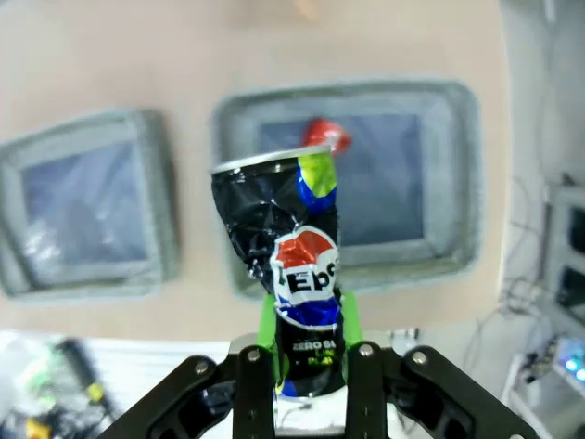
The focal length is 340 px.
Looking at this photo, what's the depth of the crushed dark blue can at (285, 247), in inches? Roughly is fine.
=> 5
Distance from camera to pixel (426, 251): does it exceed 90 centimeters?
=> no
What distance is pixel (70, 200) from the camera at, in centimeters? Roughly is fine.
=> 41
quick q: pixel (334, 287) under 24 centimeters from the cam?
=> yes
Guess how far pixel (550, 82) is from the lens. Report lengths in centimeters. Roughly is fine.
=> 119
